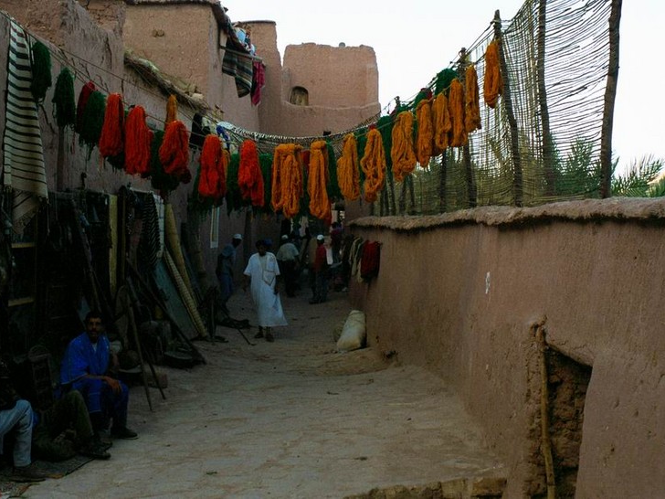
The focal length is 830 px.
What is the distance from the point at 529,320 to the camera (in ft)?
16.1

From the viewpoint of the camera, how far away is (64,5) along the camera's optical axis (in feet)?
25.2

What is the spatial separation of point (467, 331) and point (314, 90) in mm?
20144

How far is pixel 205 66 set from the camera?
15.7 meters

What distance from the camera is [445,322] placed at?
23.3 ft

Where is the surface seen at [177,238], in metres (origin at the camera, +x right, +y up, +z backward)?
(-2.08, 0.15, -11.05)

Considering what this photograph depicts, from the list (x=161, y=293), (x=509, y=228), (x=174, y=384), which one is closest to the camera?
(x=509, y=228)

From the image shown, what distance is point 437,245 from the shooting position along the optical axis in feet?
25.5

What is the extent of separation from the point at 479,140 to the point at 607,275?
3.16 metres

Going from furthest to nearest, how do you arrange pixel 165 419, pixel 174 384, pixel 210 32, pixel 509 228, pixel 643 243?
pixel 210 32 > pixel 174 384 > pixel 165 419 > pixel 509 228 > pixel 643 243

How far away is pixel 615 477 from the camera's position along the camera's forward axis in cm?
358

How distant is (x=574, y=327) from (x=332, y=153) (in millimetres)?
5377

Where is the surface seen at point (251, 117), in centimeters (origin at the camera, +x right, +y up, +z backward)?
(-208, 340, -2127)

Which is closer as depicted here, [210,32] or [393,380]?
[393,380]

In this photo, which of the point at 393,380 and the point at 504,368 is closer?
the point at 504,368

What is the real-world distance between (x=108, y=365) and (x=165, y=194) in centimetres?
429

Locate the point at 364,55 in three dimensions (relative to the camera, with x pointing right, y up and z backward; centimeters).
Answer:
(100, 601, -2564)

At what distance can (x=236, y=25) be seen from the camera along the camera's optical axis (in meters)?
23.8

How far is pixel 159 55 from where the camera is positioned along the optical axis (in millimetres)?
15916

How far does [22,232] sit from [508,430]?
12.8 ft

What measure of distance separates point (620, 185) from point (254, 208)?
17.3 ft

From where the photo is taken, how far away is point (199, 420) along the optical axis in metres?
6.69

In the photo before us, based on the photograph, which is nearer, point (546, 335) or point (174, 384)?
point (546, 335)
